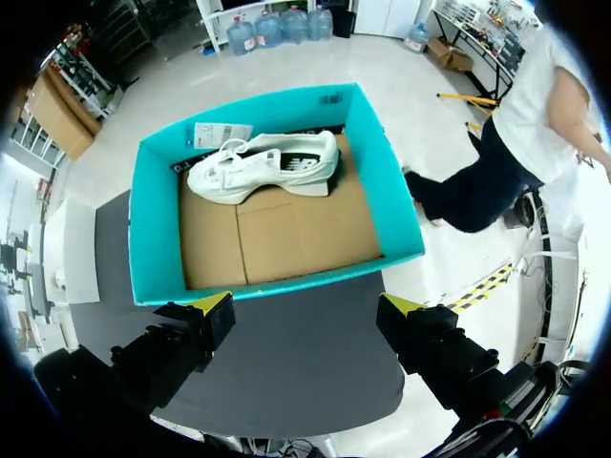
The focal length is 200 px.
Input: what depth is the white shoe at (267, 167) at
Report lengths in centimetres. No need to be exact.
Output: I'd estimate 29 cm.
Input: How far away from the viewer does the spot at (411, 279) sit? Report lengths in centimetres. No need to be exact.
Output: 108 cm from the camera.
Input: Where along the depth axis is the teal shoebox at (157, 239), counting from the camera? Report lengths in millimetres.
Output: I'd estimate 286 mm.
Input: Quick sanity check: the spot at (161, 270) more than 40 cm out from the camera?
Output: no
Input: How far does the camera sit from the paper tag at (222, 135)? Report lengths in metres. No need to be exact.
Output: It's roughly 0.33 m from the lens.
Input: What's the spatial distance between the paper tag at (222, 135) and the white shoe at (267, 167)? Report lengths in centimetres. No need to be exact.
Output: My estimate is 13 cm.
